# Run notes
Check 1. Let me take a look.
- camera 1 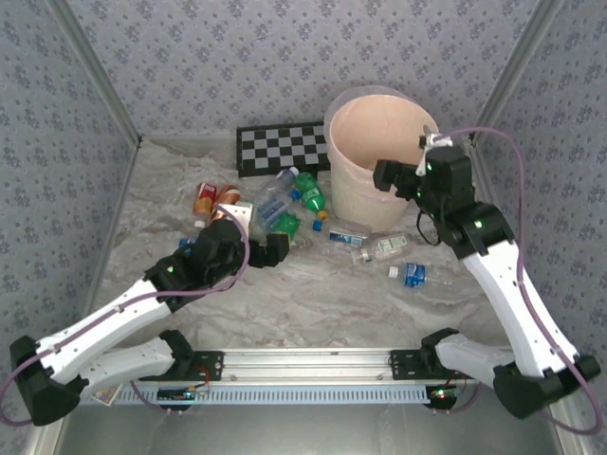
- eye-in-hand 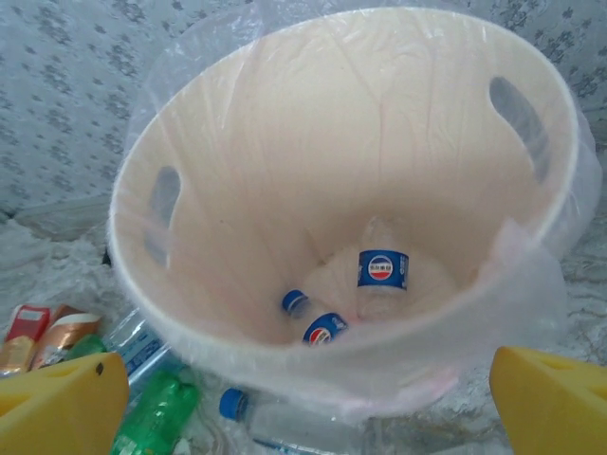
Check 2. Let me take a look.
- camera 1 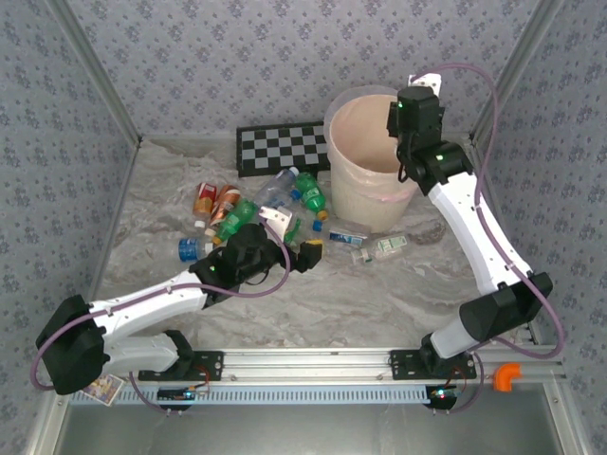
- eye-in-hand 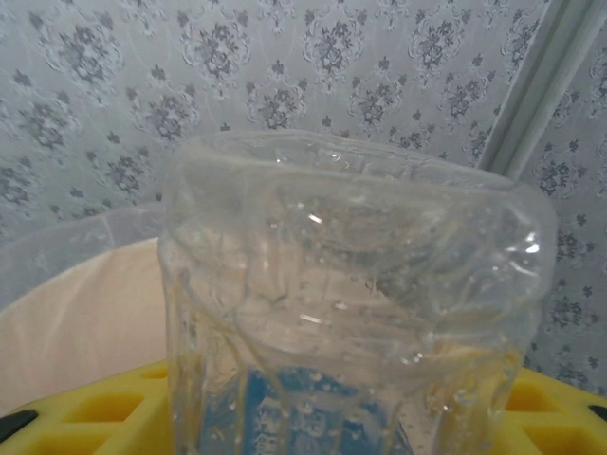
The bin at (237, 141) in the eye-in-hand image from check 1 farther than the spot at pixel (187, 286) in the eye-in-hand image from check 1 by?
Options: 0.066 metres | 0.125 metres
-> 0.066 metres
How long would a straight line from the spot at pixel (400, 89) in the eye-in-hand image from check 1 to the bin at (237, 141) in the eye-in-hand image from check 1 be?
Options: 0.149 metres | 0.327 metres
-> 0.149 metres
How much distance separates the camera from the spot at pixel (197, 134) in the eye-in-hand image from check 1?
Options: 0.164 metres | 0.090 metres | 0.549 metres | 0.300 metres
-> 0.300 metres
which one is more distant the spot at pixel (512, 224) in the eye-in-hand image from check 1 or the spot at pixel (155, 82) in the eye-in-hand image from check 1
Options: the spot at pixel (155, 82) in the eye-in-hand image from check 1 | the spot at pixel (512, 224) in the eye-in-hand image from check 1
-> the spot at pixel (155, 82) in the eye-in-hand image from check 1
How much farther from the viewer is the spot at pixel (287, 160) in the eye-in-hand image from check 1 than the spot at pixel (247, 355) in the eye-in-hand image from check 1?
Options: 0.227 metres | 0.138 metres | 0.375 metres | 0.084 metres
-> 0.227 metres
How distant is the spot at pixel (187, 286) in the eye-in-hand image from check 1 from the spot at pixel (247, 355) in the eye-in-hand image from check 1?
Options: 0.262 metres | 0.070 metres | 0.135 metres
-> 0.135 metres
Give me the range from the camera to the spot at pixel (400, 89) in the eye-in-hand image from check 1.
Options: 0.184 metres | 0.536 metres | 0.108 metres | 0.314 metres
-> 0.314 metres
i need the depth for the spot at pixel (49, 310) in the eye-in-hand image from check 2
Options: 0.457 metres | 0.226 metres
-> 0.226 metres
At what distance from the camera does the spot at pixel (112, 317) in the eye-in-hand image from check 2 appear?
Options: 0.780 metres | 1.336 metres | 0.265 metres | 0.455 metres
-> 0.265 metres
